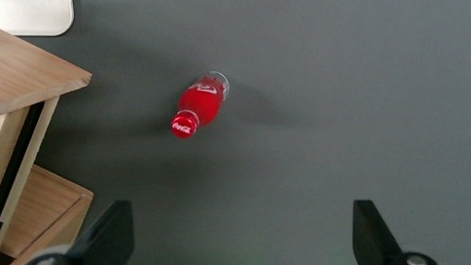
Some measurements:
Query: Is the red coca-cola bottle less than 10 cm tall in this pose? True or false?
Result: False.
